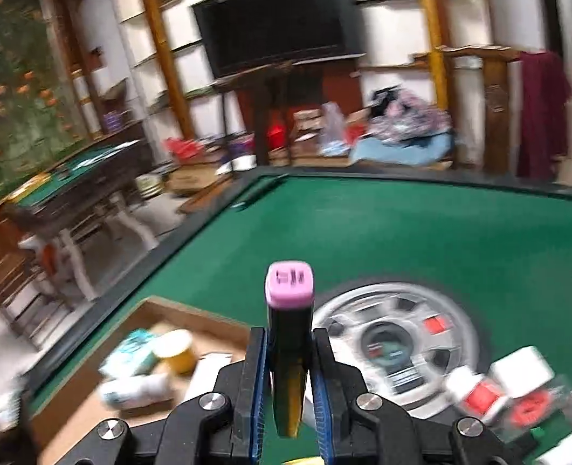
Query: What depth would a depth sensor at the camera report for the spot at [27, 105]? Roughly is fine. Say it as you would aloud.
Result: Two thousand one hundred seventy millimetres
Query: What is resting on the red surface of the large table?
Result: The large table's surface is green, not red.
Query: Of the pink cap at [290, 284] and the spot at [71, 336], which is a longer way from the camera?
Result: The spot at [71, 336]
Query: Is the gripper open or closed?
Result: Nearly closed, around a slim object.
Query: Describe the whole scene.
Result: A gripper is at the bottom of the view, over a green-topped table with a dark edge. An open cardboard box of small items sits on the left, with a round grey and white object and more small items to the right. Behind the table are shelves, a dark screen, a pile of cloth and another green-topped table.
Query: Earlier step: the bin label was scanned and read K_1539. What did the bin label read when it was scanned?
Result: The bin label read K_1539.
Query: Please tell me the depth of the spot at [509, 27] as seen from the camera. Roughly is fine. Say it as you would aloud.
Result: One thousand three hundred twenty millimetres
